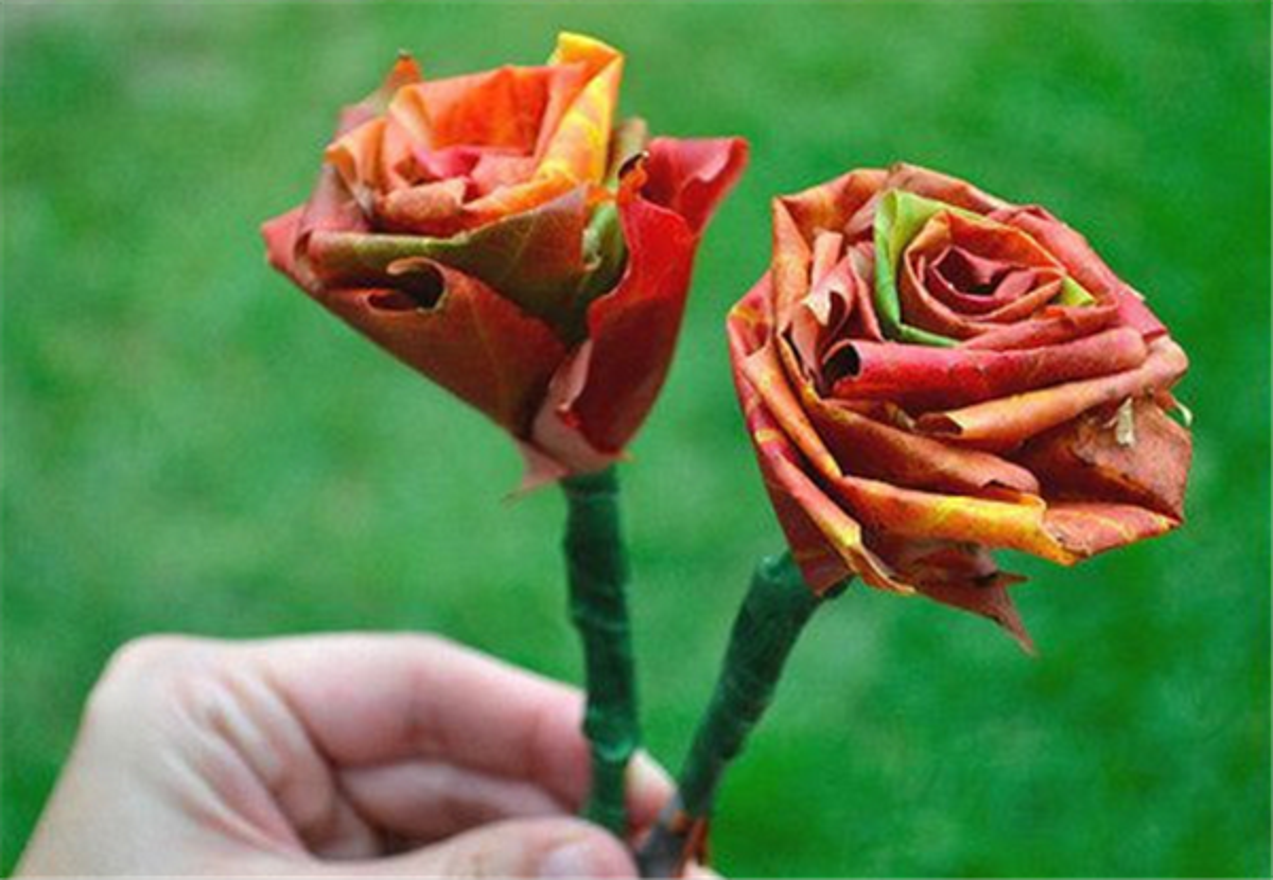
* **the rose petal @ (643, 300) z distance from camera:** 51cm
* **the green leaf petal @ (484, 255) camera distance:** 50cm
* **depth at the red leaf rose @ (953, 391):** 46cm
* **nearest pick (point (527, 128), point (885, 355)):** point (885, 355)
